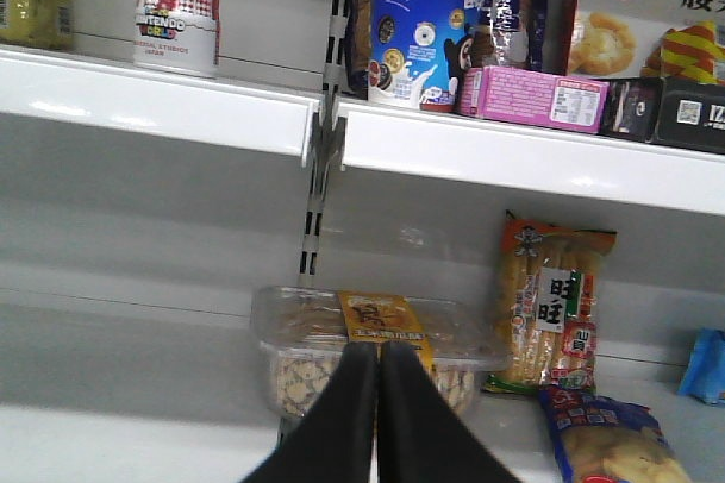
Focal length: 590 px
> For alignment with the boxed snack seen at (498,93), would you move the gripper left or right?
right
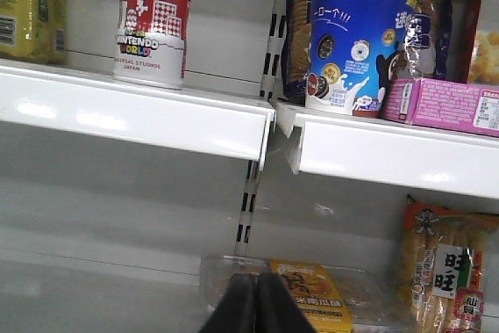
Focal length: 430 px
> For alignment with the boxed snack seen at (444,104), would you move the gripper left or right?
right
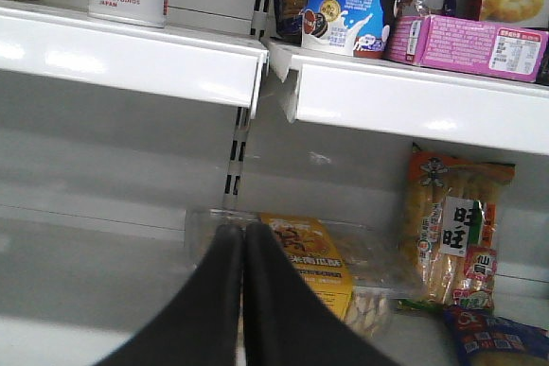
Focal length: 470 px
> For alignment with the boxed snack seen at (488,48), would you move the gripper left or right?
right
